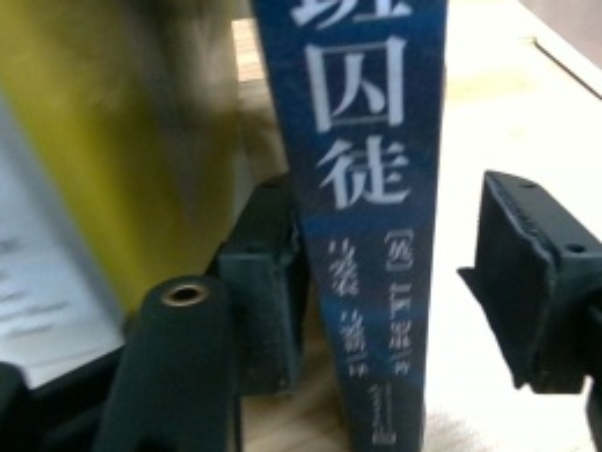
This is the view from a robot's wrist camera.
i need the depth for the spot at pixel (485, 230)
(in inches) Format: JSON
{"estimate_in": 3.9}
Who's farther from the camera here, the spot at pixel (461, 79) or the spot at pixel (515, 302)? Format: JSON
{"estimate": "spot at pixel (461, 79)"}
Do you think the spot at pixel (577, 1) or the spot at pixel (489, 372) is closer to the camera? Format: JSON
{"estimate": "spot at pixel (489, 372)"}
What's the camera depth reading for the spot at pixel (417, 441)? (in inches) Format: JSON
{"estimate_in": 4.2}
